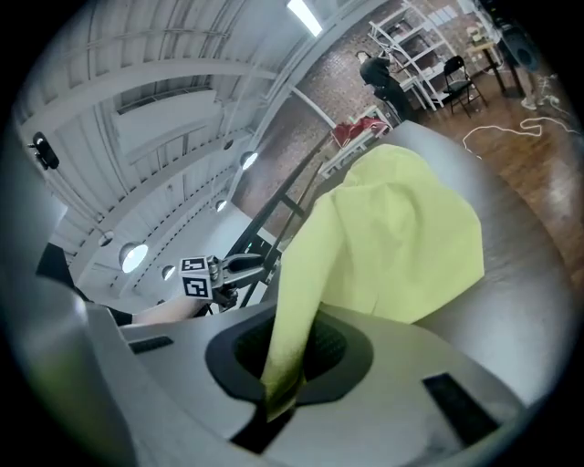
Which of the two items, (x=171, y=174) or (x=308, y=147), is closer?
(x=171, y=174)

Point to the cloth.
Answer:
(393,237)

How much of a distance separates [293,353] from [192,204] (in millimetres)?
5000

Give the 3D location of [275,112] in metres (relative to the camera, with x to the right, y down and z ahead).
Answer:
(-0.446, -3.191, 3.043)

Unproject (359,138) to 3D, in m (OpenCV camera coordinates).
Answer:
(0.661, -0.907, 1.125)

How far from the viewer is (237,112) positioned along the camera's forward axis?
2.637 metres

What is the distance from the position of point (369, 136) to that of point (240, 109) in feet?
9.914

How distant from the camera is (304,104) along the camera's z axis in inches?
106.04

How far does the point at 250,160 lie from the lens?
3030 millimetres

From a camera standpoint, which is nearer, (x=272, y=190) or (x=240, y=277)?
(x=240, y=277)

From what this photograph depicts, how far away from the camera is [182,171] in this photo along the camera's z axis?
2.183 metres

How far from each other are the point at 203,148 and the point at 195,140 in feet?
1.108

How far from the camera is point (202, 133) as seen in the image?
2227mm

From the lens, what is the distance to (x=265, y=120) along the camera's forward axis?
126.76 inches

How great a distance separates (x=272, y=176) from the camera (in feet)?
15.497

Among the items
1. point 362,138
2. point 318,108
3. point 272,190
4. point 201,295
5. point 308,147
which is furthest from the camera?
point 272,190

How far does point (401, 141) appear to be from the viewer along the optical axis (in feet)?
1.498

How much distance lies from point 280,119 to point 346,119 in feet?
5.702
